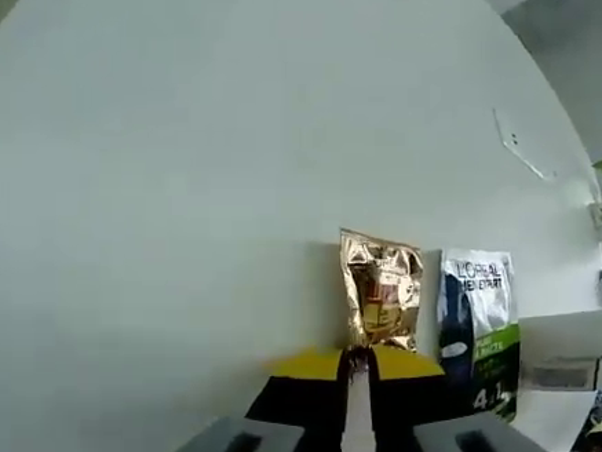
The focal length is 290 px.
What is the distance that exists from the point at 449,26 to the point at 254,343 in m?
0.41

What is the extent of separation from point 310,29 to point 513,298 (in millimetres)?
258

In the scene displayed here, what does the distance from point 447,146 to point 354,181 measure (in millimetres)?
104

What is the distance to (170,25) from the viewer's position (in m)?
0.12

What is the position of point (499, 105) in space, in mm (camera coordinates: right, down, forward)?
(248, -156, 285)

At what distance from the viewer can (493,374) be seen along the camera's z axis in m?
0.16

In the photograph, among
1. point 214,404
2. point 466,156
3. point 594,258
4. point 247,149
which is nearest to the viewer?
point 214,404

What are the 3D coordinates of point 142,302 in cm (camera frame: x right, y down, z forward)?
(-6.1, 2.8, 9.6)

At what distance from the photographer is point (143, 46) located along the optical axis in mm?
110

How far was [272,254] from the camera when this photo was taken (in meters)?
0.12

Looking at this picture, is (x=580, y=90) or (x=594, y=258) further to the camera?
(x=580, y=90)

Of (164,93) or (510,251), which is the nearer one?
(164,93)

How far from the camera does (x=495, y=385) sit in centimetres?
15.5

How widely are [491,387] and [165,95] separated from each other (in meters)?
0.27

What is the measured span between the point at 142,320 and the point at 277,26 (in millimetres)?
170

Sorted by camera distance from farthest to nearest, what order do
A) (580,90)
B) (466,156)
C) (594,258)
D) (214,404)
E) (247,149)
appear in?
(580,90), (594,258), (466,156), (247,149), (214,404)

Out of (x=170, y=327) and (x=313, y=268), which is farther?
(x=313, y=268)

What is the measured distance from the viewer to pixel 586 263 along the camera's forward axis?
1.377ft

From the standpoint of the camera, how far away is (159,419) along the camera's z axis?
0.09m

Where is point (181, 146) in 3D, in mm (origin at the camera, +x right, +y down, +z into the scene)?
(-52, -32, 113)

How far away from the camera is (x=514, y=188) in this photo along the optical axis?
24.9 cm

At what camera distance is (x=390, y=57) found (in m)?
0.19

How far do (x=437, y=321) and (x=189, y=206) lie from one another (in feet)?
0.48
